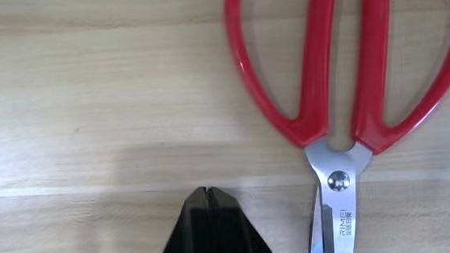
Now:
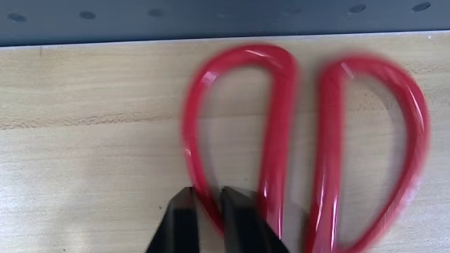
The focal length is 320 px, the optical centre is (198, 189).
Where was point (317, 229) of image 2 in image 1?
moved
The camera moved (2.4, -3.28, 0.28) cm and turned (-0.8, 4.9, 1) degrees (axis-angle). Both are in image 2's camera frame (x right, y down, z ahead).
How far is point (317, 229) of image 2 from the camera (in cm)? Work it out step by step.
Same point in image 1: it moved, so can't triangulate
Estimated depth ≈ 14.3 cm
